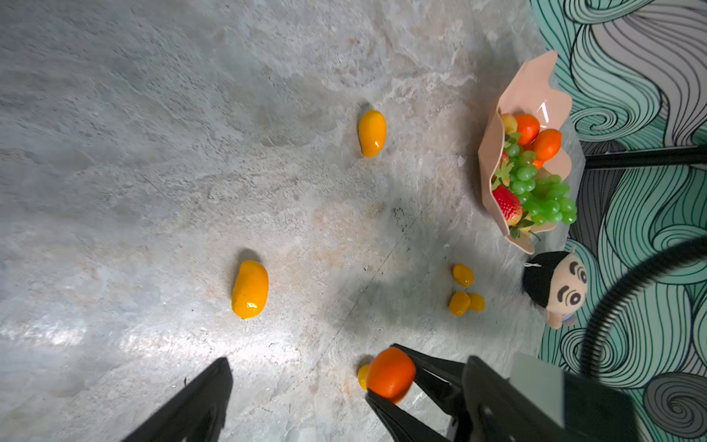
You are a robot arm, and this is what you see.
Of point (350, 96) and point (215, 419), the more remote from the camera is point (350, 96).
Of point (178, 258) and point (303, 383), the more remote from the camera is point (303, 383).
Of point (91, 247) and point (622, 339), the more remote from the camera is point (622, 339).
The distance of point (178, 258) from point (215, 419) is about 4.7 inches.
Point (126, 112) has a depth from the camera of 5.8 inches.
Going straight from point (622, 339) to point (350, 96) covers 32.7 inches.
The segment joining point (126, 112) and point (91, 247) has a length of 3.0 inches.
